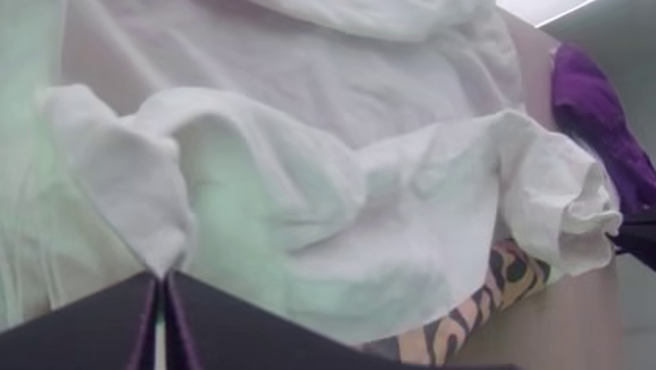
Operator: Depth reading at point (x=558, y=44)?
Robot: 34.4 in.
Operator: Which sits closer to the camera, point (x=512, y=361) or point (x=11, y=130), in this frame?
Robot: Point (x=11, y=130).
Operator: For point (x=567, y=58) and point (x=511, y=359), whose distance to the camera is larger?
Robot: Point (x=567, y=58).
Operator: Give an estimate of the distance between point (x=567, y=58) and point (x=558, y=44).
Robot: 4.4 in.
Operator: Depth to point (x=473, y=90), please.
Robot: 19.9 in.
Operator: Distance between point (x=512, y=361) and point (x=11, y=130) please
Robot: 18.1 in.
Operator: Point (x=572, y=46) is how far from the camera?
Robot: 31.3 in.
